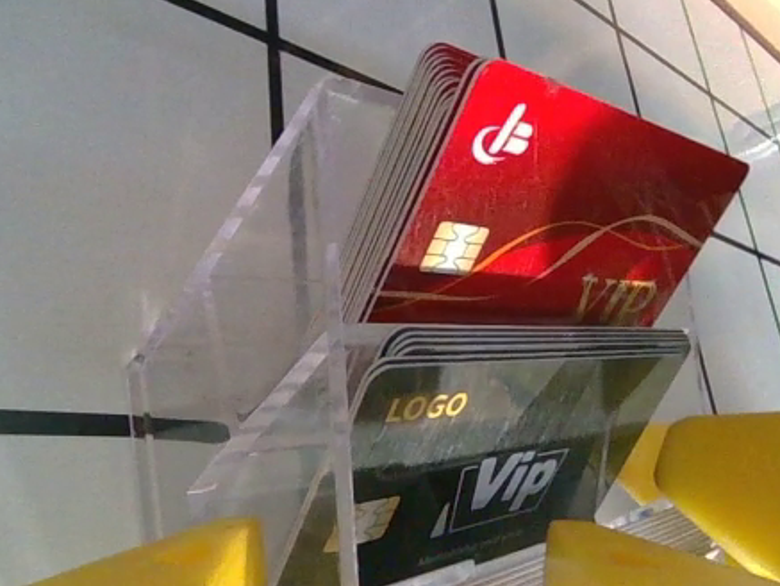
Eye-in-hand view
Prompt: Scanning sideways across the image, starting from which edge, left or right, would the dark cards at (522, 463) turn up later?
Response: left

Prompt: Suppose the image is rotated 180 degrees. Which of the dark cards at (522, 463) or the red cards at (557, 222) would end up nearer the top edge?
Response: the dark cards

Prompt: Sweeping your eyes across from the left edge, would the dark cards at (522, 463) be seen after or before the midpoint?
Response: after

Prompt: If the goal is to get the red cards at (557, 222) nearer the photo's vertical midline, should I tap its right or left side?
Response: right

